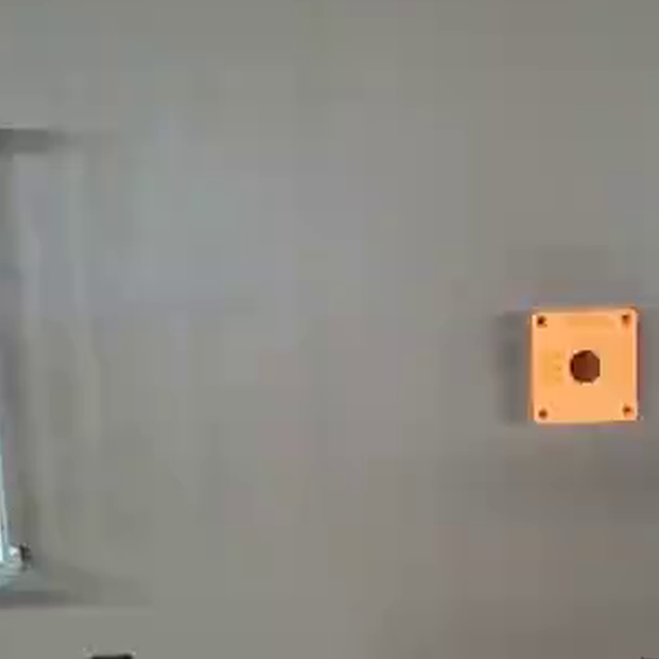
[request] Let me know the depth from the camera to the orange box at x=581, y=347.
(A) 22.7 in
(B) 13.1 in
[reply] A
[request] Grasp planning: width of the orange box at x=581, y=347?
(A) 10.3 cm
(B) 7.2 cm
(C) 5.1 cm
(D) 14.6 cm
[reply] B
